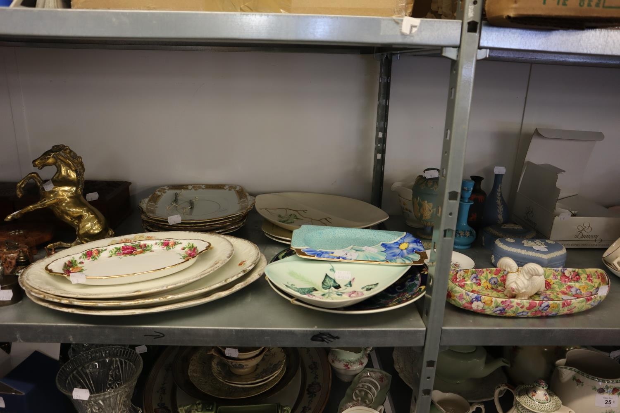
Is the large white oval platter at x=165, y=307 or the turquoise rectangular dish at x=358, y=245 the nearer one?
The large white oval platter.
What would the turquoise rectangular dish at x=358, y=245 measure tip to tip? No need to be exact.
0.26 m.
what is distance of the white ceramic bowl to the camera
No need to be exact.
1.06 m.
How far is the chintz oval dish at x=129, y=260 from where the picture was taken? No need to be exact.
1.13 m.
